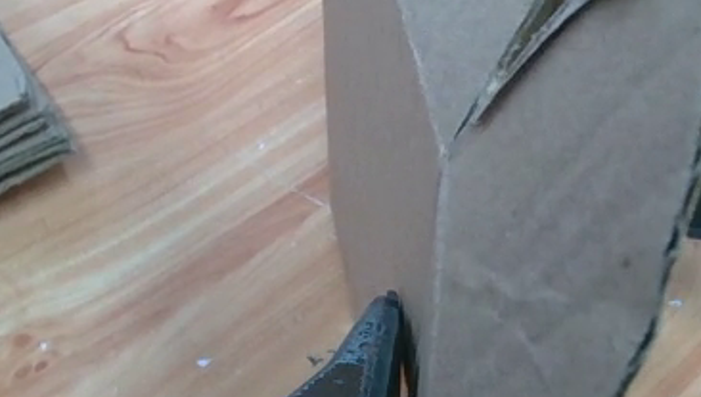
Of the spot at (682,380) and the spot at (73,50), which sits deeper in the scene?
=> spot at (73,50)
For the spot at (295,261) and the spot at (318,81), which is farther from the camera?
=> spot at (318,81)
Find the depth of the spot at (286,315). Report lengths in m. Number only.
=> 0.285
